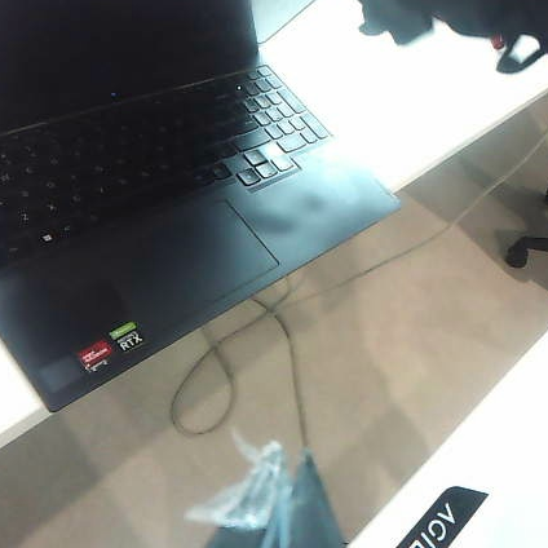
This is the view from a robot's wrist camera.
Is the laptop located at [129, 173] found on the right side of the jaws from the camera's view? No.
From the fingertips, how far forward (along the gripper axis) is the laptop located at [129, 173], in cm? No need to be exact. 38 cm.
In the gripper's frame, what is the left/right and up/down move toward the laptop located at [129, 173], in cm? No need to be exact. Left by 17 cm / down by 11 cm.
